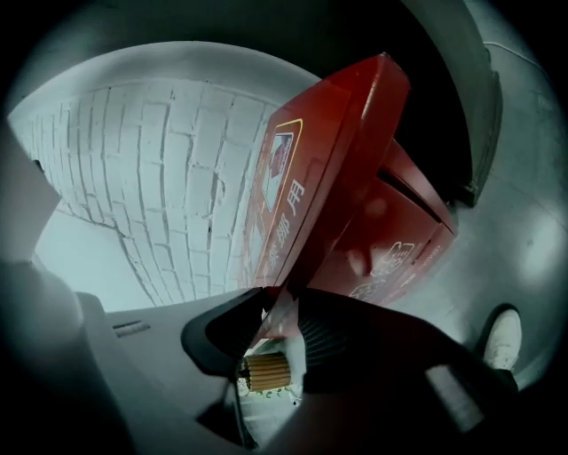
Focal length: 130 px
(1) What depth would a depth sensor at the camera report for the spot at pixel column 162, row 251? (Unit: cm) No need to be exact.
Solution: 32 cm.
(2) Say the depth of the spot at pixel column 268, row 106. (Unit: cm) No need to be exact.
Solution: 19 cm.
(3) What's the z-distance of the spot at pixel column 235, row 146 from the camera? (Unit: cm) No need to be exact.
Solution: 22 cm.
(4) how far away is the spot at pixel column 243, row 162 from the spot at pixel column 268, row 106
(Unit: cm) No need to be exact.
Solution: 11 cm.
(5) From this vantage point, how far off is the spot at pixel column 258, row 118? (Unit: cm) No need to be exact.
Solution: 20 cm.
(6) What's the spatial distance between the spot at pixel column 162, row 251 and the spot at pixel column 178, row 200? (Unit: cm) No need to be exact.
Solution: 20 cm.
